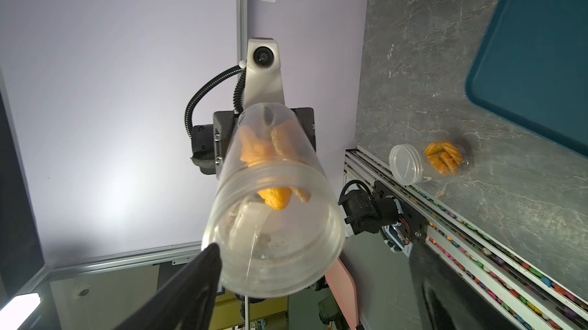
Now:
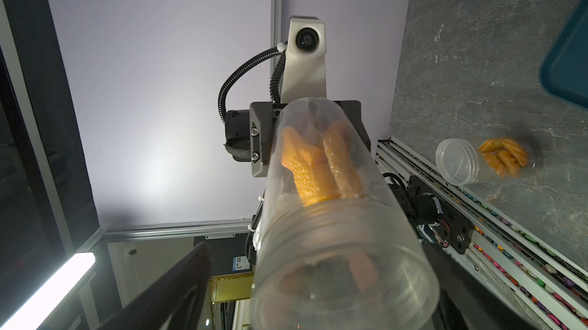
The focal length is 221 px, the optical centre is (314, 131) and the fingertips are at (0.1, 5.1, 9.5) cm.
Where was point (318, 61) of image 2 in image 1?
[274, 74]
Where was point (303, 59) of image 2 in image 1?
[261, 73]
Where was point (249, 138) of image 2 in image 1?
[214, 147]
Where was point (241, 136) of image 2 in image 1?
[207, 148]
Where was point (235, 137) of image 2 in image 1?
[201, 150]
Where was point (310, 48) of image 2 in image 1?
[266, 63]
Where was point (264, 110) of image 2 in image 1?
[225, 117]
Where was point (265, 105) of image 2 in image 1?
[227, 113]
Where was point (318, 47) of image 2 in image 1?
[273, 62]
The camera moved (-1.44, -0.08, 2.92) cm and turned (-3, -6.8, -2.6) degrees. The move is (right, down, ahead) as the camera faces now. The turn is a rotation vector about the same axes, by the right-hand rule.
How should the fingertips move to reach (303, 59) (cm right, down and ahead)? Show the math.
Same point in image 1: (261, 73)
Lens distortion: small
Without the rotation = (261, 73) rotated by (3, 6.8, 2.6) degrees = (290, 60)
Disparity in x = 290 - 303 = -13 px
Pixels from centre = 290 - 314 = -24 px
Depth = (focal length · move right - pixels from centre · move ahead) / disparity = (221 · (-1.44) - (-24) · 2.92) / (-13) = (-318.24 - (-70.08)) / (-13) = -248.16 / (-13) = 19.1 cm
Right of the camera ≈ -1.0 cm
Down from the camera ≈ -5.9 cm
From the fingertips = (right, down, depth) - fingertips = (-1.0, -5.9, 19.1) - (0.1, 5.1, 9.5) = (-1.1, -11.0, 9.6) cm
Is that point where the fingertips would close? no
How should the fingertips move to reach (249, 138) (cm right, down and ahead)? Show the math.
Same point in image 1: (214, 147)
Lens distortion: small
Without the rotation = (214, 147) rotated by (3, 6.8, 2.6) degrees = (244, 131)
Disparity in y = 131 - 138 = -7 px, too small to triangulate
Depth ≈ 27.9 cm
Right of the camera = (x - centre x) · depth / focal length = (249 - 314) · 27.9 / 221 = -8.2 cm
Down from the camera = (y - centre y) · depth / focal length = (138 - 131) · 27.9 / 221 = 0.9 cm
From the fingertips = (right, down, depth) - fingertips = (-8.2, 0.9, 27.9) - (0.1, 5.1, 9.5) = (-8.3, -4.2, 18.4) cm
Is that point where the fingertips would close? no
